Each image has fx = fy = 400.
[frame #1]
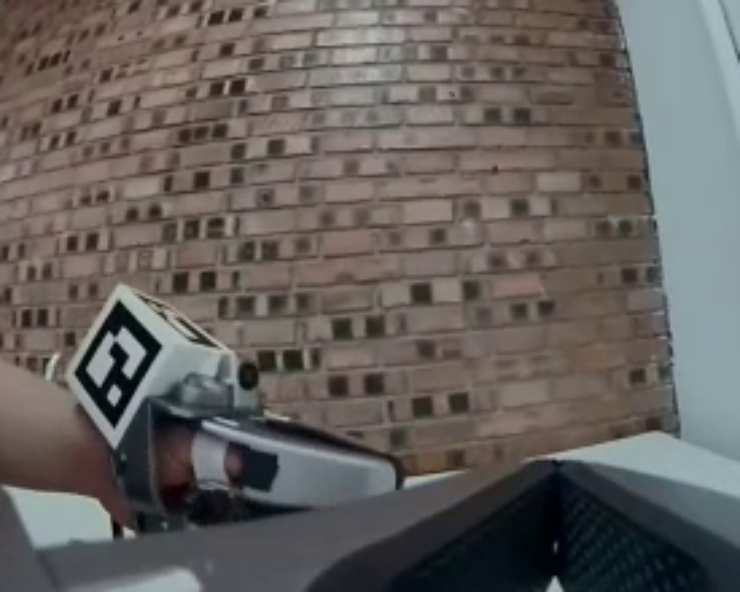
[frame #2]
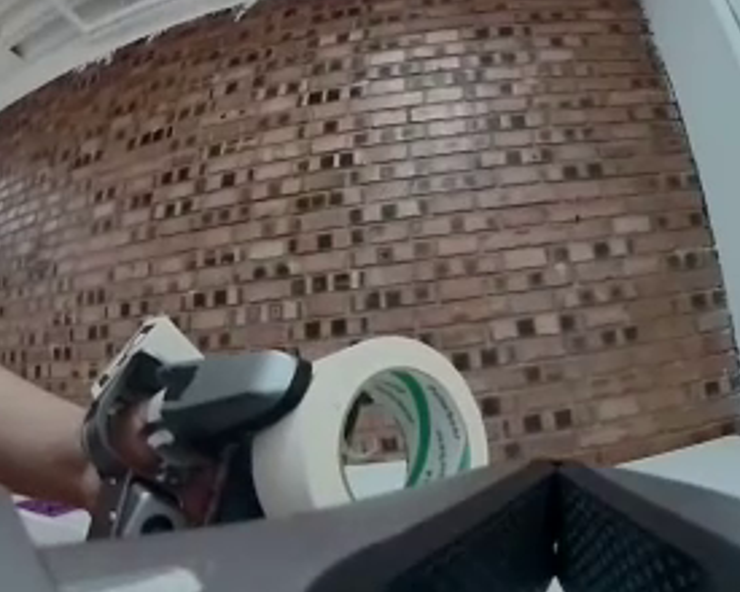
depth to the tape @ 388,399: 0.236 metres
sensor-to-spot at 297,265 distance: 1.200 metres
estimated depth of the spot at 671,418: 0.795 metres
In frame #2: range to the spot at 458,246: 1.052 metres
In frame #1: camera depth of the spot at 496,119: 0.880 metres
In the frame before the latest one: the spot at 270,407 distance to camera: 0.939 metres
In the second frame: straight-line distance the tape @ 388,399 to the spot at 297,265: 0.997 metres
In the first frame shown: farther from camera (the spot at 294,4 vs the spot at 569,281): the spot at 294,4
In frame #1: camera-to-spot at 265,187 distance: 0.983 metres
